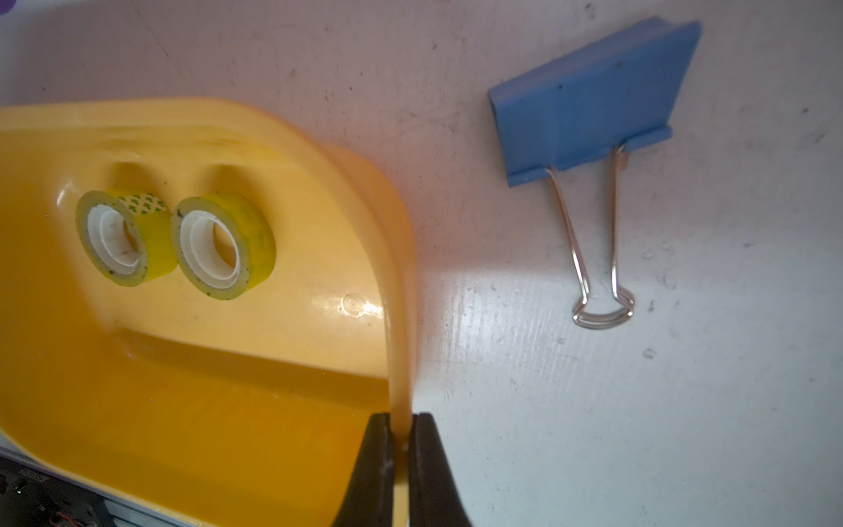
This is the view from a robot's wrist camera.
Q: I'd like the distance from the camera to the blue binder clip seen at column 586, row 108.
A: 3.5 inches
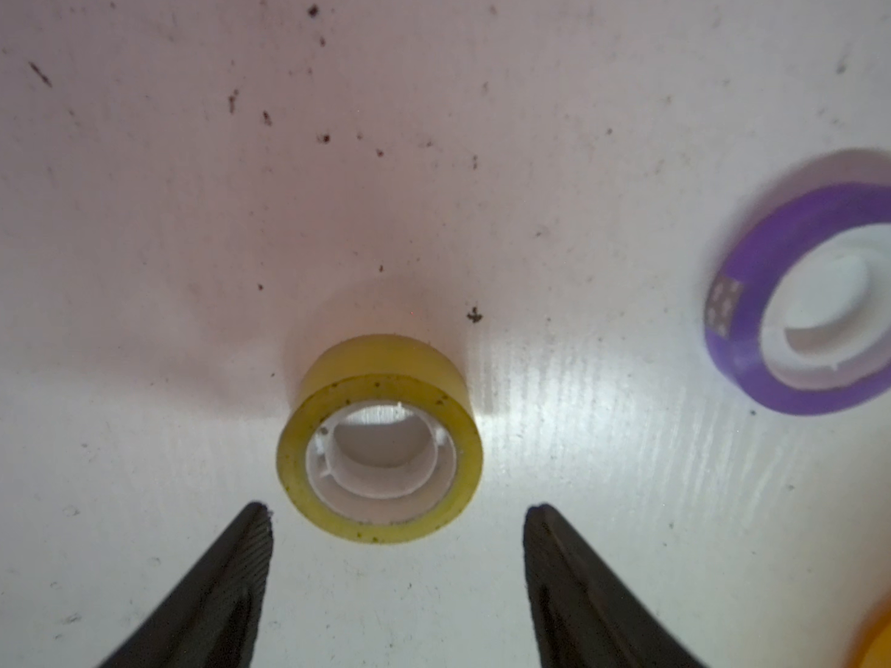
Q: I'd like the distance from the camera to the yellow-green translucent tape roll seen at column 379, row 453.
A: 4.6 inches
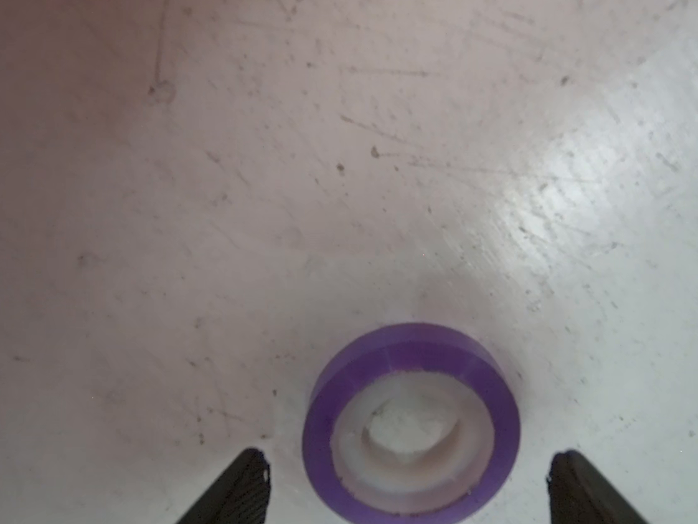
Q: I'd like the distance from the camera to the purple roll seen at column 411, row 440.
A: 4.3 inches
